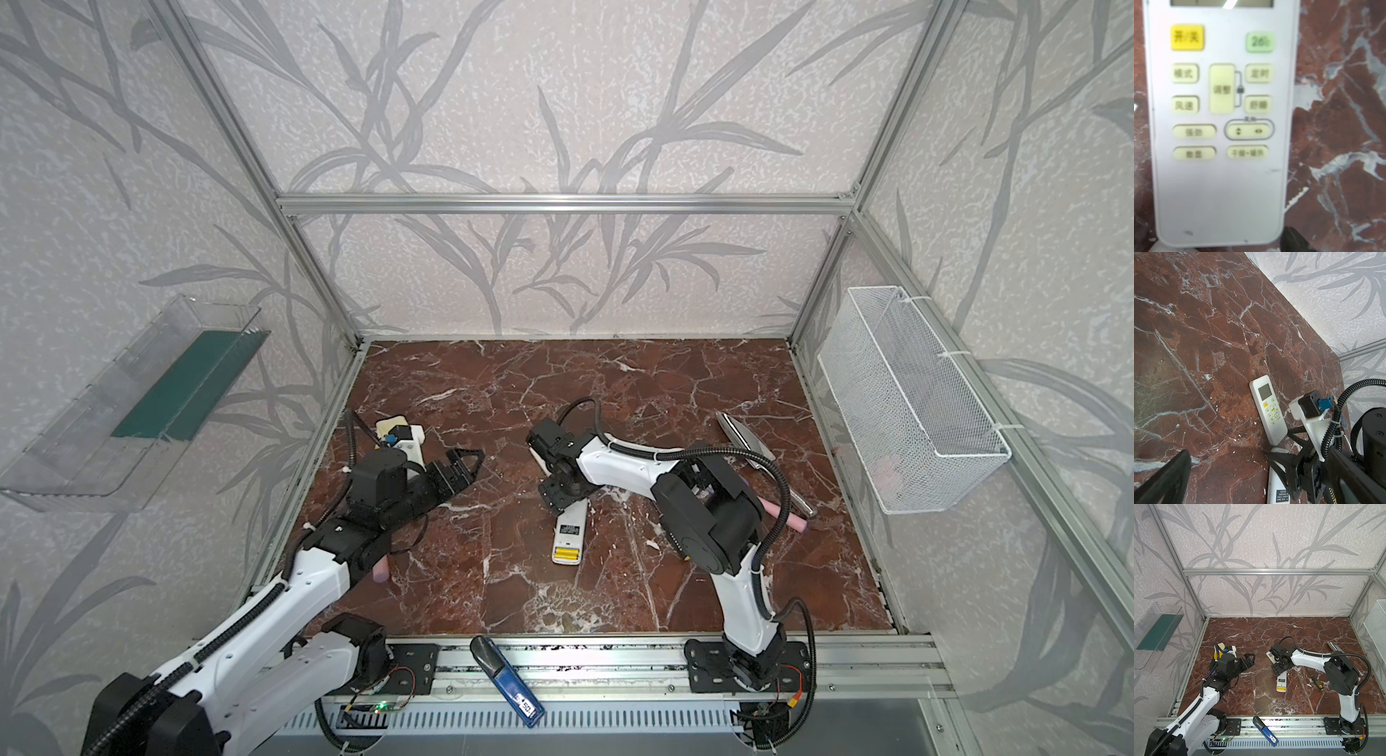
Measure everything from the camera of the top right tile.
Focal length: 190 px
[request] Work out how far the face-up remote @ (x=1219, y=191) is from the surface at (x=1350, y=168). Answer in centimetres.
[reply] Approx. 7.1 cm
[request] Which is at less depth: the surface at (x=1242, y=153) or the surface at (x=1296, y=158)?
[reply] The surface at (x=1242, y=153)
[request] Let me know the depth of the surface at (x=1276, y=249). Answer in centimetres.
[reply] Approx. 10.9 cm
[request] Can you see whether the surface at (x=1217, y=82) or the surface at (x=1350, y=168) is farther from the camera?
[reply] The surface at (x=1350, y=168)
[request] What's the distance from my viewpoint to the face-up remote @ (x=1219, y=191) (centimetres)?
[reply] Approx. 7.5 cm
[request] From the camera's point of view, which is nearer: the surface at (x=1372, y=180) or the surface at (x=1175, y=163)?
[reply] The surface at (x=1175, y=163)
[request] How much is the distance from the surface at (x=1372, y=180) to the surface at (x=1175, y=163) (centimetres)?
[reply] Approx. 10.2 cm
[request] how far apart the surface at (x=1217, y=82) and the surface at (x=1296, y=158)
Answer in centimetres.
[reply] Approx. 5.6 cm
